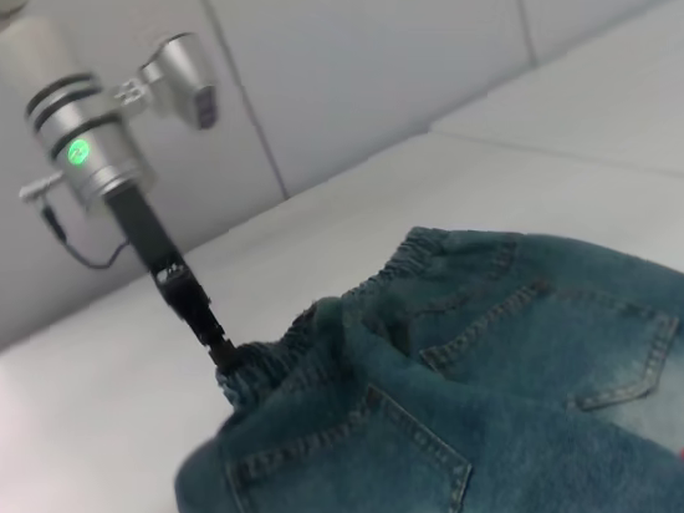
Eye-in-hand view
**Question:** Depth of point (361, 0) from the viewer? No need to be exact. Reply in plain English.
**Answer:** 0.88 meters from the camera.

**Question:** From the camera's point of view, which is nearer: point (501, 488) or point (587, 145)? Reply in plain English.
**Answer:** Looks like point (501, 488).

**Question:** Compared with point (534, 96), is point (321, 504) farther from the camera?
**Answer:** No

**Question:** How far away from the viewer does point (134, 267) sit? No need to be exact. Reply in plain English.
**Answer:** That's 0.89 meters.

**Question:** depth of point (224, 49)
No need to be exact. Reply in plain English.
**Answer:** I'd estimate 0.84 meters.

